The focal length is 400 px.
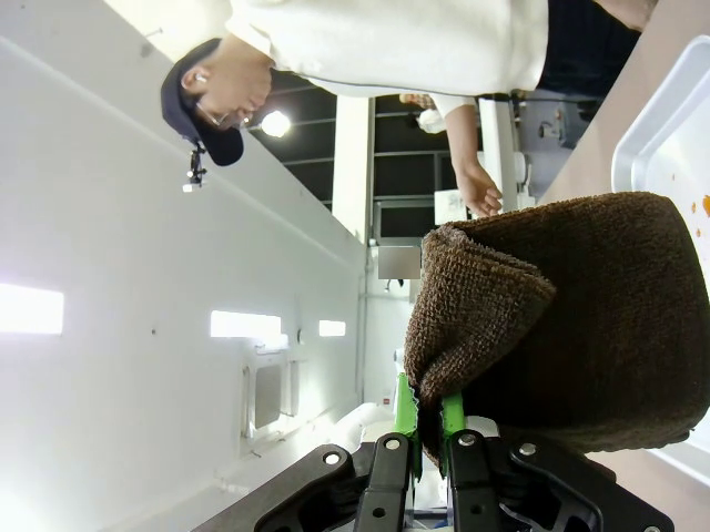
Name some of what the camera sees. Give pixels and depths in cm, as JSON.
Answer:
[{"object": "brown towel", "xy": [566, 321], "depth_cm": 12.9}]

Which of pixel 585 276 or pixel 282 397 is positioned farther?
pixel 282 397

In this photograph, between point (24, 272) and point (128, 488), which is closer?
point (24, 272)

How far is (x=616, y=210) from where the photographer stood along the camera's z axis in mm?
124

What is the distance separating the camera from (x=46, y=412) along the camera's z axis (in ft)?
4.233

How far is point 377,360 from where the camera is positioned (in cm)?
596.3

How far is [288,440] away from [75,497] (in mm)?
2404

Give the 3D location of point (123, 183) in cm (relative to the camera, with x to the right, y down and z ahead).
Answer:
(-114.2, -48.3, 180.0)

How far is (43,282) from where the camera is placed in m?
1.343

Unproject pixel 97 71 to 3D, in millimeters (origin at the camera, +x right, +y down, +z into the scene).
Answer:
(-1227, -1010, 1518)

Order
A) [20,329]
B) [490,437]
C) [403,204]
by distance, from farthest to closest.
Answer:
[403,204], [20,329], [490,437]

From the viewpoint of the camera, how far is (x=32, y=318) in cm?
127.6

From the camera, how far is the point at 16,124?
1130 mm

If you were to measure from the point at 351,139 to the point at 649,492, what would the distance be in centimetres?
712.0

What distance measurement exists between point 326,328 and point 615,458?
4.338 m

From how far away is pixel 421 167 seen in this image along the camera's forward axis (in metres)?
6.740

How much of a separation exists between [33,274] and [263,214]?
2188 millimetres

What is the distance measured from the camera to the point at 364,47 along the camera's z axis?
59.1cm
